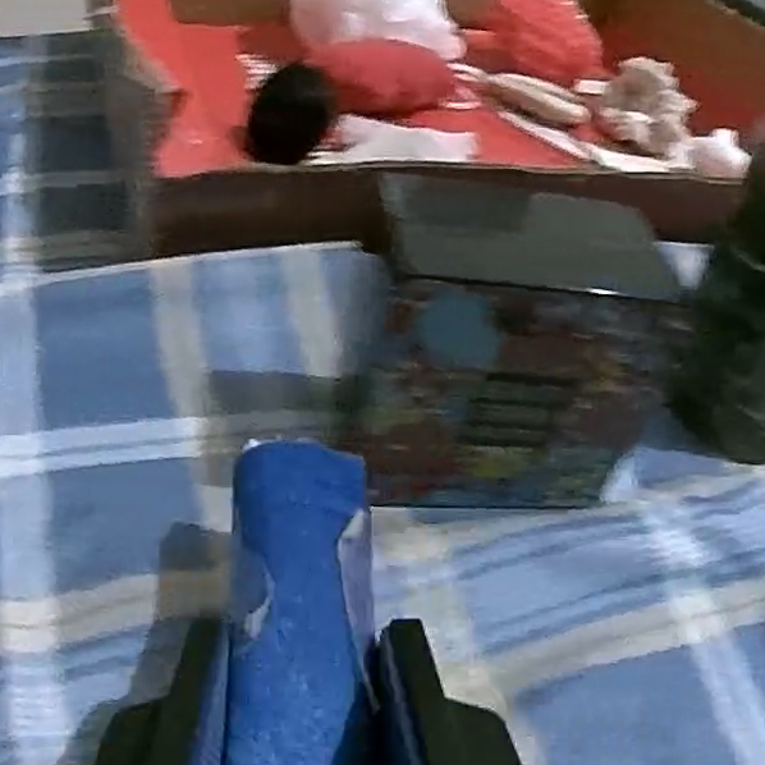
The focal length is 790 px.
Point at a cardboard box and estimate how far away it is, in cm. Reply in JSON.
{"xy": [540, 321], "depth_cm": 14.8}
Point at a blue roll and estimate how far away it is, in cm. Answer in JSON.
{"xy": [298, 731], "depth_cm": 10.7}
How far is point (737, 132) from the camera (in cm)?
37.8
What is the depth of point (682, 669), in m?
0.158
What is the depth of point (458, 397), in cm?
15.9
